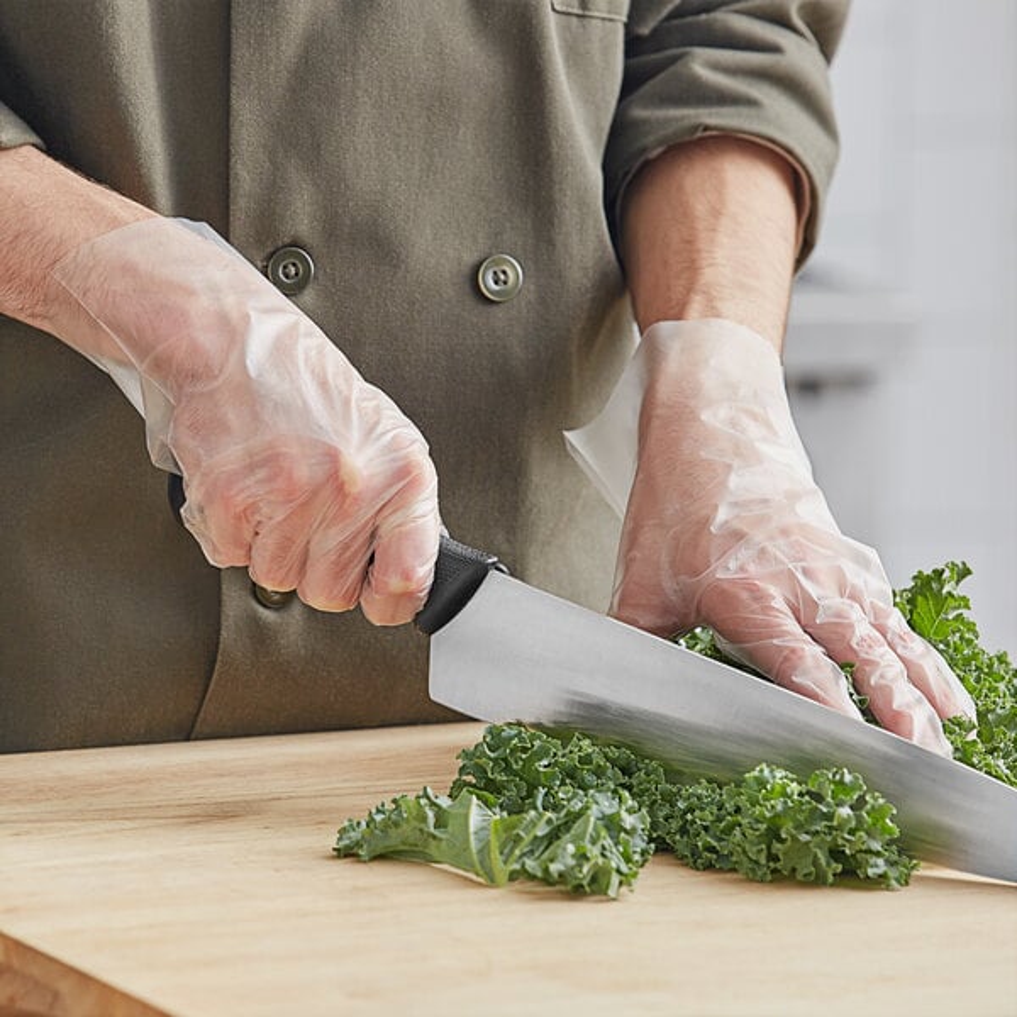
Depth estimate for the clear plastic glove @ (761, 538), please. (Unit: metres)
1.10 m
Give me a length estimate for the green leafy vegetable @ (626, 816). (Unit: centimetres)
19 cm
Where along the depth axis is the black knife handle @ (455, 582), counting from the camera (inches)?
41 in
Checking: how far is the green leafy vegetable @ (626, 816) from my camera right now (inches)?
38 in
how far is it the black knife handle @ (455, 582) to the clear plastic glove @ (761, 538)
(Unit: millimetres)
134 mm
